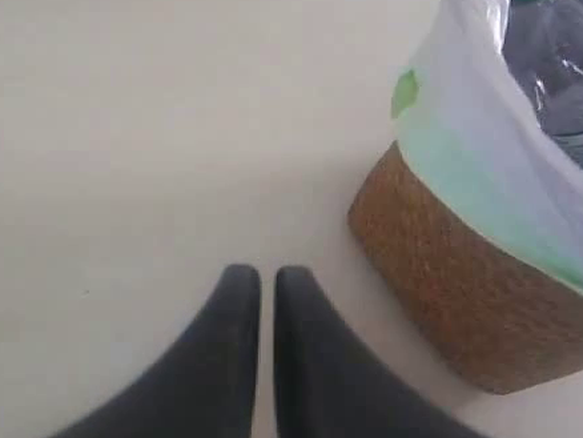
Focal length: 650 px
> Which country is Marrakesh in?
Morocco
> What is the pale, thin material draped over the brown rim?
A plastic bag liner
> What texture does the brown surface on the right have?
Speckled, like cork
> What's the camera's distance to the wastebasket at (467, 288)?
approximately 0.40 meters
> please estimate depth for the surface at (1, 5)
approximately 0.53 meters
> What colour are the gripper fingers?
The gripper fingers are black.
